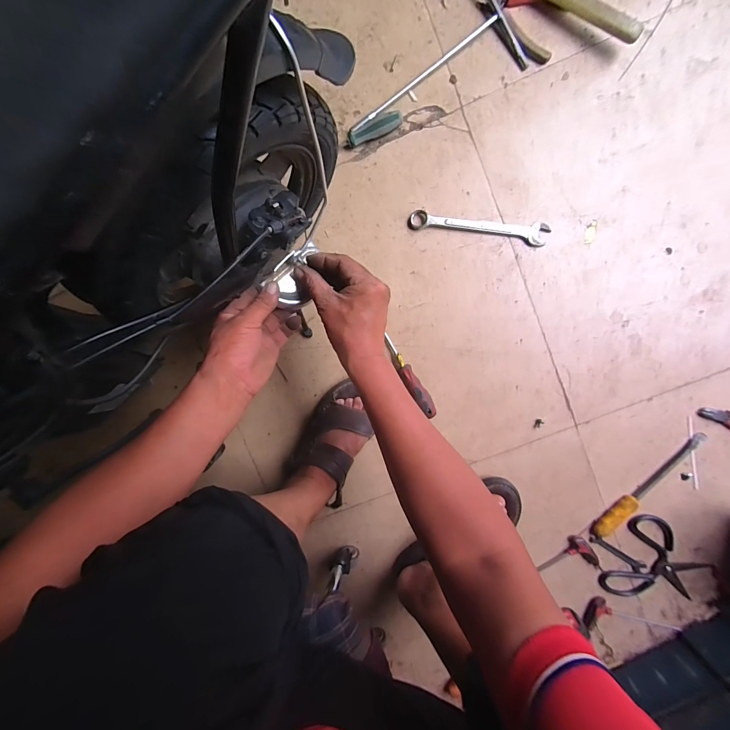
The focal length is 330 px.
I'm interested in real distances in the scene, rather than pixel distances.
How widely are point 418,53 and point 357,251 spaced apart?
33.8cm

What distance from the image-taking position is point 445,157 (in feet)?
1.876

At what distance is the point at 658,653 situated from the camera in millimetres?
665

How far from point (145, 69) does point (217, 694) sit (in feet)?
1.033

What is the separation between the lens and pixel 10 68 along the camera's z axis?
0.125 metres

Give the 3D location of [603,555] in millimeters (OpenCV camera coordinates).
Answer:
(474, 379, 656)

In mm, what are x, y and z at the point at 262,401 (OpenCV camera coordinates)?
(-200, 72, 644)

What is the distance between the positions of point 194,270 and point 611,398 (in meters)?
0.724

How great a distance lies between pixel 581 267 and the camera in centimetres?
58.5

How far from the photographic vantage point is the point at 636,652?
0.684m

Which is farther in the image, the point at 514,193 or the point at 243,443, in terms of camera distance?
the point at 243,443

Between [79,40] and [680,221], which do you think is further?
[680,221]

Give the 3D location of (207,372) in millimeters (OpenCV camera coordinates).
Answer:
(-168, 8, 351)

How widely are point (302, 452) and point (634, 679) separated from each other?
2.643 feet

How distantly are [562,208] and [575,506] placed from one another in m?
0.554

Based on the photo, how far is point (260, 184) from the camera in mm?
369

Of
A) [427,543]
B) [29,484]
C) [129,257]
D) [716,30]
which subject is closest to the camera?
[129,257]

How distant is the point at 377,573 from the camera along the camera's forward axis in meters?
0.668

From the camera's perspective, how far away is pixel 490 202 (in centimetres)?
58.3

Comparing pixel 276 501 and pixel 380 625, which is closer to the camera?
pixel 276 501

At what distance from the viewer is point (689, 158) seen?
560 mm

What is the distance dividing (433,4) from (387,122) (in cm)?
21.2

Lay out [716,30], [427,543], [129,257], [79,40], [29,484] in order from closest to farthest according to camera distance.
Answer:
[79,40] → [129,257] → [427,543] → [29,484] → [716,30]
